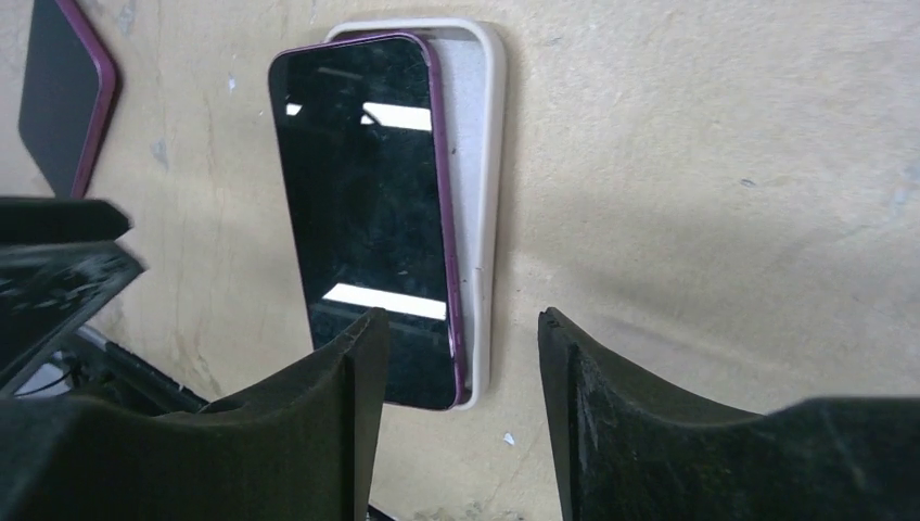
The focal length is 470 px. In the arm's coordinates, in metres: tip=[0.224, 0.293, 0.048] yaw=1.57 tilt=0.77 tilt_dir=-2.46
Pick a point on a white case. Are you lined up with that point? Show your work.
White case: pixel (485, 162)
Where the gripper would land, going straight down: (516, 281)
Gap right in the image ≈ -0.011 m
Gap up in the image ≈ 0.044 m
Image right, in the arm's axes = (cos(yaw), sin(yaw)) = (cos(1.57), sin(1.57)) = (0.001, 1.000)
Image up, in the arm's axes = (-sin(yaw), cos(yaw)) = (-1.000, 0.001)
Move = gap right * image right + gap up * image up = -0.011 * (0.001, 1.000) + 0.044 * (-1.000, 0.001) = (-0.044, -0.011) m
Goal = tip + move = (0.224, 0.293) + (-0.044, -0.011) = (0.180, 0.282) m
Distance to move = sqrt((-0.044)^2 + (-0.011)^2) = 0.045 m
Lined up (within 0.02 m)? 0.045 >= 0.02, so no
